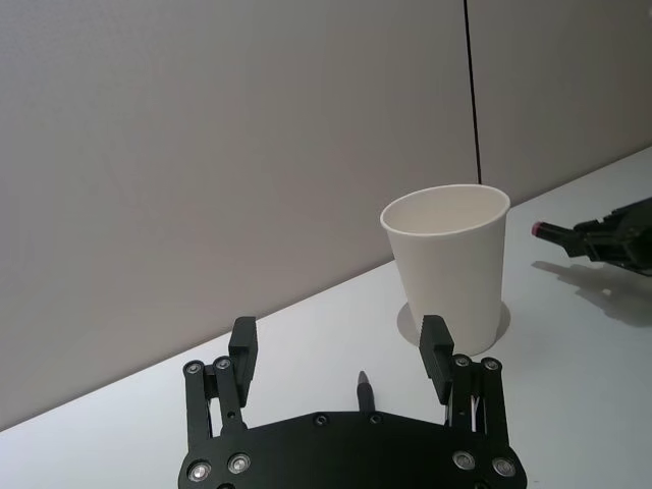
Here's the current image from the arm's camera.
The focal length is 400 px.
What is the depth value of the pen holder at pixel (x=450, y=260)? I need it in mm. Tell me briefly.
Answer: Maybe 261 mm.
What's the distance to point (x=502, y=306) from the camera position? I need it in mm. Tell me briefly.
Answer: Somewhere near 347 mm.
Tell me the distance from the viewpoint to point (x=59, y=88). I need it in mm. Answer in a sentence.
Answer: Its depth is about 301 mm.
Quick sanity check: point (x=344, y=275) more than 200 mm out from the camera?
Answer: Yes.
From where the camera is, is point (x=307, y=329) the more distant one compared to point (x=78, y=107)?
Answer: Yes.
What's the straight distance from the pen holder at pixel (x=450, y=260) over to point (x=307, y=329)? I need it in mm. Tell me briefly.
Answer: Roughly 176 mm in a straight line.
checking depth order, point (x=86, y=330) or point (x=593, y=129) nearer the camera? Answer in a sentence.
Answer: Point (x=86, y=330) sits closer.
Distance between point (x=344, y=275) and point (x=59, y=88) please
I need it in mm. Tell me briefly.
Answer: ~312 mm
